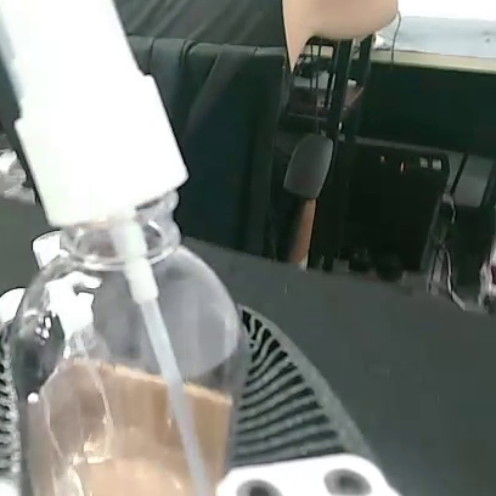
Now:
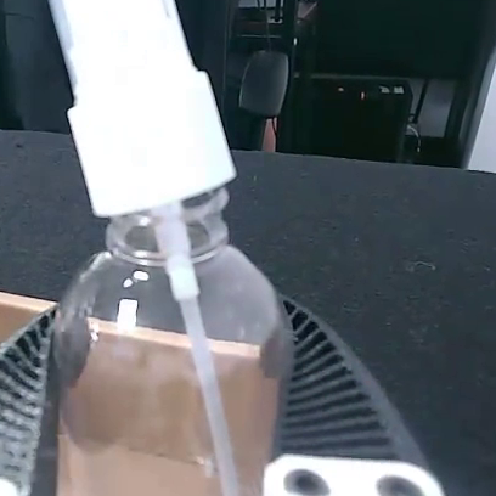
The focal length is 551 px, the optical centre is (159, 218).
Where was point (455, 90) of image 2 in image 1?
[492, 169]
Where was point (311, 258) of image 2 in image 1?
[317, 343]
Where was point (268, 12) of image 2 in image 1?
[318, 96]
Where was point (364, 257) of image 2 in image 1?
[348, 346]
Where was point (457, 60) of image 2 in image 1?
[495, 143]
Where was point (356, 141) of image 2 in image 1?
[392, 207]
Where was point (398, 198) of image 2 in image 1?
[377, 309]
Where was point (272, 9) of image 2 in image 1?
[323, 92]
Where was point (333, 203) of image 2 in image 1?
[336, 307]
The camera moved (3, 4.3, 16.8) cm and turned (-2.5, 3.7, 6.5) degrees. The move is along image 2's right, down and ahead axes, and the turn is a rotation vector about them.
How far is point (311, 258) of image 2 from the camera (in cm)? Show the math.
In image 1: (317, 343)
Lens distortion: small
With the camera's turn undone = (317, 343) rotated by (2.5, -3.7, -6.5) degrees = (289, 300)
Shift in y = 300 − 258 = 42 px
Pixels from centre = 300 − 218 = 82 px
Depth = (focal length × move down − pixels from centre × move ahead) / shift = (551 × 4.3 − 82 × 16.8) / 42 = (2369.3 − 1377.6) / 42 = 991.7 / 42 = 23.6 cm
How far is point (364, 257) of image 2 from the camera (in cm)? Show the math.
In image 1: (348, 346)
Lens distortion: small
With the camera's turn undone = (348, 346) rotated by (2.5, -3.7, -6.5) degrees = (319, 299)
Shift in x = 319 − 364 = -45 px
Pixels from centre = 319 − 159 = 160 px
Depth = (focal length × move right − pixels from centre × move ahead) / shift = (551 × 3 − 160 × 16.8) / (-45) = (1653 − 2688) / (-45) = -1035 / (-45) = 23.0 cm
